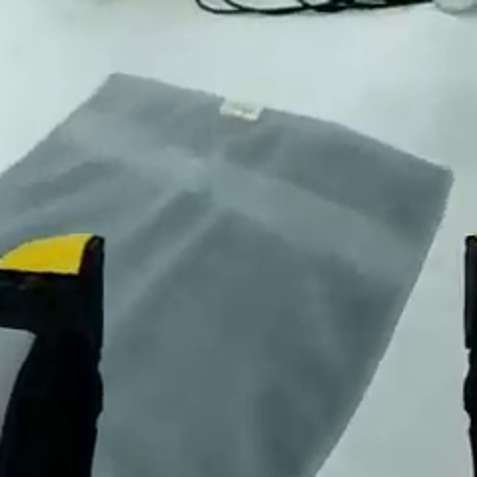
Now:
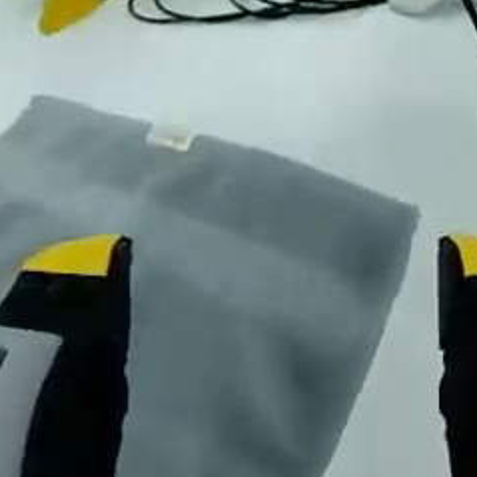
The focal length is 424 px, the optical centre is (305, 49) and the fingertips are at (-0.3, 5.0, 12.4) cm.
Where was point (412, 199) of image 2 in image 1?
[447, 163]
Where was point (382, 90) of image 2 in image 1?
[426, 76]
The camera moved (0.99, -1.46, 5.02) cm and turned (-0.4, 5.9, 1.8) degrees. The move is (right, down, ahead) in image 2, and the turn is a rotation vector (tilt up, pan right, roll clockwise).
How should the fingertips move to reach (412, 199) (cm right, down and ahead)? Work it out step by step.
In image 1: (447, 163)
Lens distortion: significant, but it mostly cancels in the depth
Without the rotation = (447, 163) rotated by (0.4, -5.9, -1.8) degrees = (403, 153)
Disparity in y = 153 - 199 = -46 px
Pixels from centre = 153 - 49 = 104 px
Depth = (focal length × move down - pixels from centre × move ahead) / disparity = (424 × (-1.46) - 104 × 5.02) / (-46) = (-619.04 - 522.08) / (-46) = -1141.12 / (-46) = 24.8 cm
Right of the camera ≈ 6.7 cm
Down from the camera ≈ 9.3 cm
From the fingertips = (right, down, depth) - fingertips = (6.7, 9.3, 24.8) - (-0.3, 5.0, 12.4) = (7.0, 4.3, 12.4) cm
Is that point where the fingertips would close? no
